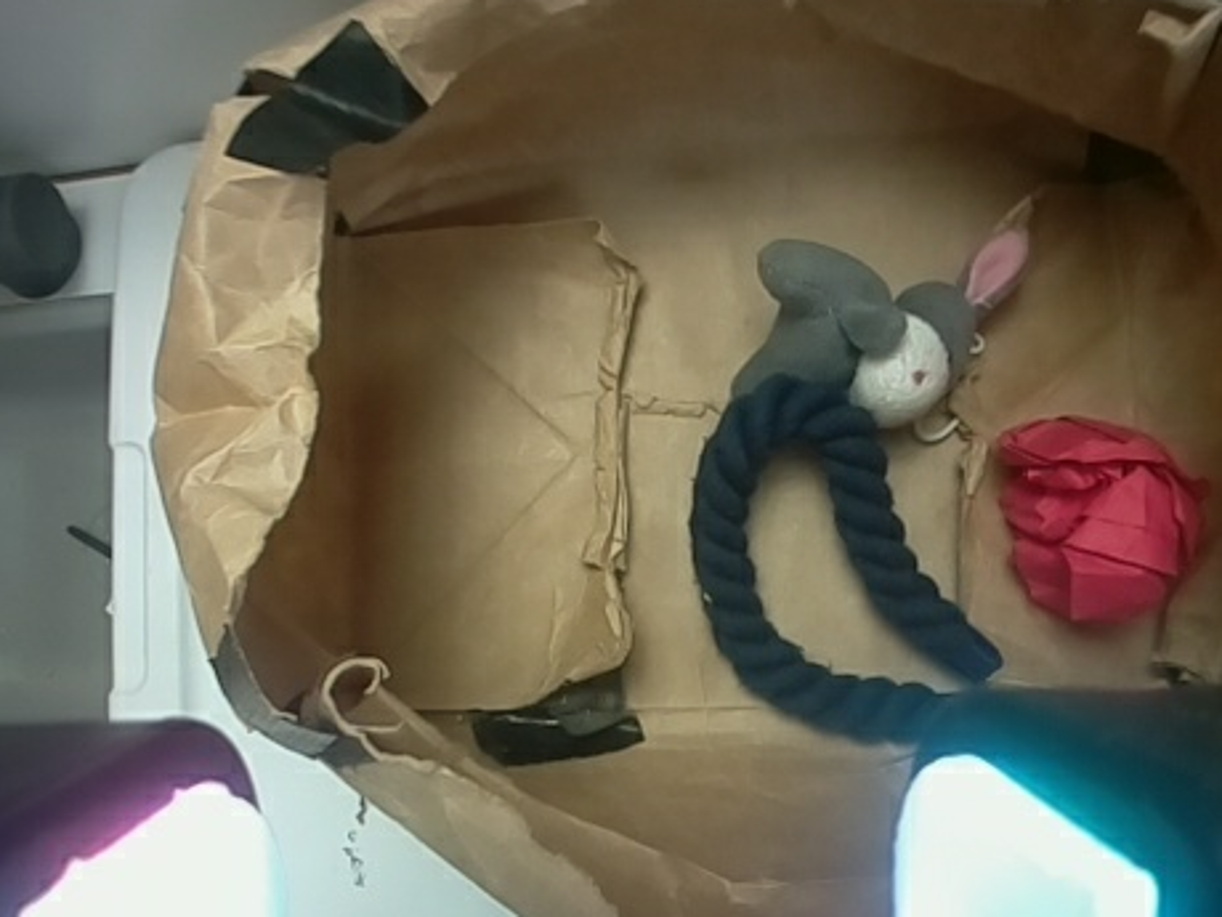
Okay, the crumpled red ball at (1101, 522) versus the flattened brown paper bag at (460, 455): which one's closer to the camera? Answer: crumpled red ball
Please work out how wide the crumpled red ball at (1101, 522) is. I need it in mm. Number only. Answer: 48
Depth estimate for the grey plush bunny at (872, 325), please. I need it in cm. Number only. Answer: 22.4
